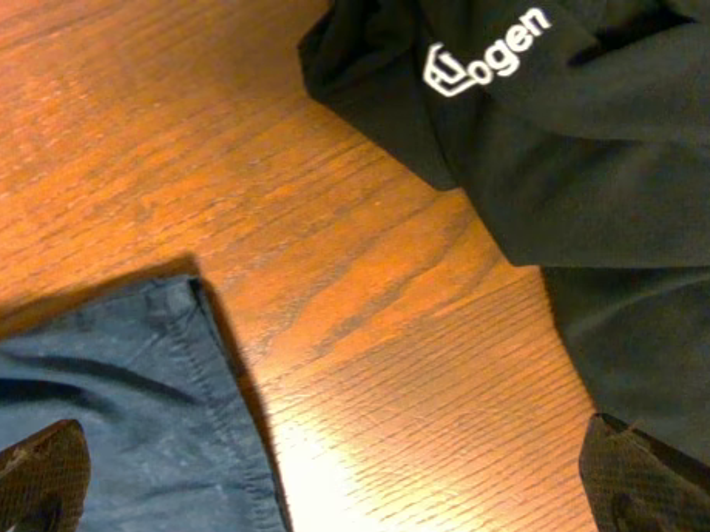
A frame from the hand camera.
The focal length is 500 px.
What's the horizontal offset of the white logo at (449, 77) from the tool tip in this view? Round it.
5 centimeters to the right.
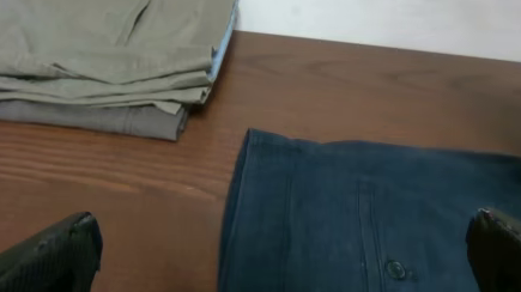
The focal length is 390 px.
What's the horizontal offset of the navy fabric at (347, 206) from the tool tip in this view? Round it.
5 centimeters to the right.
